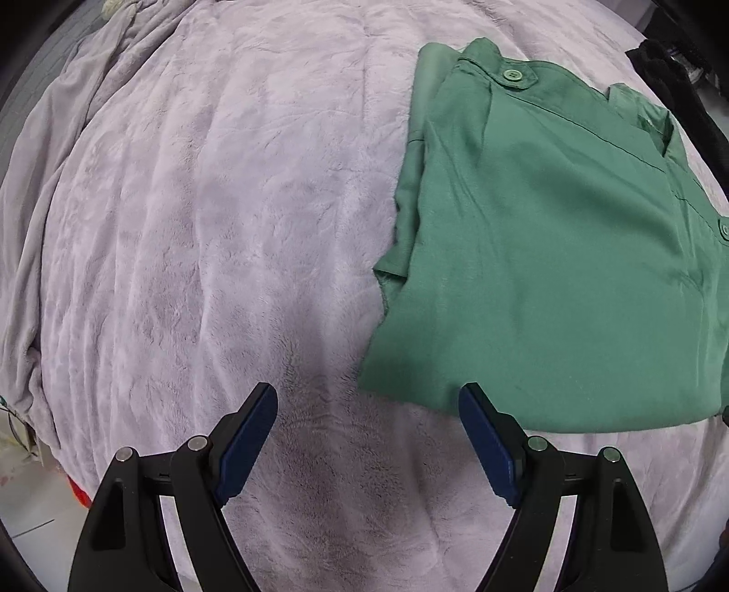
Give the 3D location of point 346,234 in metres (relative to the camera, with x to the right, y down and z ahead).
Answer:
(-0.013, -0.044, 0.160)

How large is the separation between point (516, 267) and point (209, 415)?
19.7 cm

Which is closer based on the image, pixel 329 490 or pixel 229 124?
pixel 329 490

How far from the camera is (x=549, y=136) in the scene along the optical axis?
0.146 m

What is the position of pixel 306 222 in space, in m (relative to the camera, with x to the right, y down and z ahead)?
(-0.037, -0.053, 0.161)

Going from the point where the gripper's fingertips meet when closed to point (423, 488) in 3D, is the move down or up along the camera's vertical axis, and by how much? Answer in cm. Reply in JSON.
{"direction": "down", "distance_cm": 7.0}

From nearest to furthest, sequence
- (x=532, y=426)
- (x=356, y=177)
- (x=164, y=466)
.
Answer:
(x=164, y=466)
(x=532, y=426)
(x=356, y=177)

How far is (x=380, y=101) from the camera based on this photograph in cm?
16.6

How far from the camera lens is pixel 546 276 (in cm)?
13.6

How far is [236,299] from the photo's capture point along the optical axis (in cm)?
15.3

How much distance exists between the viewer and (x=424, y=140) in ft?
0.486

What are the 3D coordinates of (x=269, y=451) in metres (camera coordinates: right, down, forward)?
(-0.057, 0.082, 0.142)

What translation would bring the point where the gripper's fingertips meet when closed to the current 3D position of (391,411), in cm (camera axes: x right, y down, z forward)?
(1.3, 2.0, 1.5)

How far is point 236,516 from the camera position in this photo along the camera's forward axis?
13.5 cm

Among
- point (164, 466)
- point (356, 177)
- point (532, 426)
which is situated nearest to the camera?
point (164, 466)

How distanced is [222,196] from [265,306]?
8.9 cm

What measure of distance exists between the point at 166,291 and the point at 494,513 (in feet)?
0.857

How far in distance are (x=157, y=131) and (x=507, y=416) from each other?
0.342m

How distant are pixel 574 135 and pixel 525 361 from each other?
0.612 feet

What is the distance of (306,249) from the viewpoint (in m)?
0.158

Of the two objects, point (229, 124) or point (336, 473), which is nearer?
point (336, 473)

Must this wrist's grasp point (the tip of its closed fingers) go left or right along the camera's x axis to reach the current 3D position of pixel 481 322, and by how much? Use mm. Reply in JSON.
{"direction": "right", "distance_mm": 56}

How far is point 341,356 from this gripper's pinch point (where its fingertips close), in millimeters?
26

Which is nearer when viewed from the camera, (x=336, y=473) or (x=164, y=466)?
(x=164, y=466)

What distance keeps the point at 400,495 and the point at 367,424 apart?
51 mm

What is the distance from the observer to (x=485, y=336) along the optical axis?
0.130 metres

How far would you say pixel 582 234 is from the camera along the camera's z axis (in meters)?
0.139
